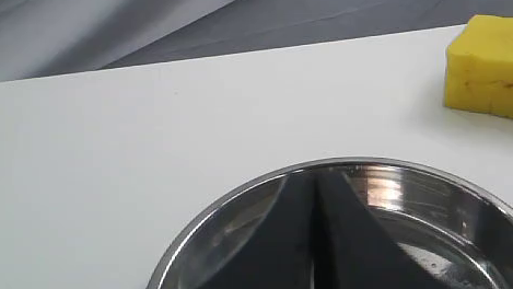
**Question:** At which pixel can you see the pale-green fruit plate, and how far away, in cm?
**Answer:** I can't find the pale-green fruit plate in this picture.

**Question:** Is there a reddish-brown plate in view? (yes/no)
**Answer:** no

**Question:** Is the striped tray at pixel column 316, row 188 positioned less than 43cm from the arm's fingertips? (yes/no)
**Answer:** I don't see any striped tray in this image.

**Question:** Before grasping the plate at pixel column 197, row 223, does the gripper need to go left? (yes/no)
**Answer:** yes

